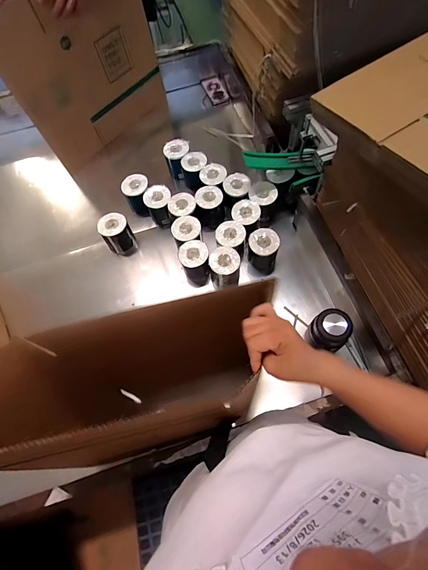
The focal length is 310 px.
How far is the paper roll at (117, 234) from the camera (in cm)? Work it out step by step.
Endpoints: (107, 213), (127, 256)
Actual size ~ 16.2 cm
Apparent size = sqrt((127 - 107)**2 + (256 - 213)**2) = 47 px
Distance = focal length * actual size / apparent size = 310 * 16.2 / 47 = 106.9 cm
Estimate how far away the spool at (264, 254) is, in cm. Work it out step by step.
Endpoints: (264, 228), (264, 275)
Actual size ~ 15.5 cm
Apparent size = 275 - 228 = 47 px
Distance = focal length * actual size / apparent size = 310 * 15.5 / 47 = 102.2 cm
